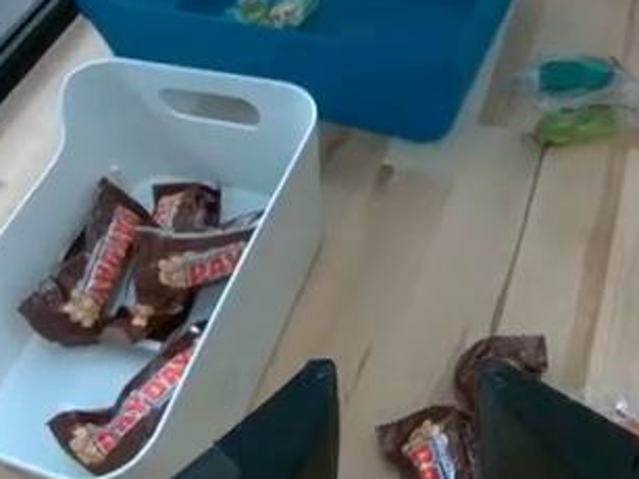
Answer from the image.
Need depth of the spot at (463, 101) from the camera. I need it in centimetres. I'd say 38.9 cm.
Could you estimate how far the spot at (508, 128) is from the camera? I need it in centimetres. Maybe 39.2 cm.
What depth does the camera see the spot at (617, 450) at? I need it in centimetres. That's 7.1 cm.
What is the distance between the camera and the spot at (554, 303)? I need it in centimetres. It's 32.0 cm away.
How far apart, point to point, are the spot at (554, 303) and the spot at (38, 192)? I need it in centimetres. Around 25.8 cm.
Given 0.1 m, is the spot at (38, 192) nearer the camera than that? No.
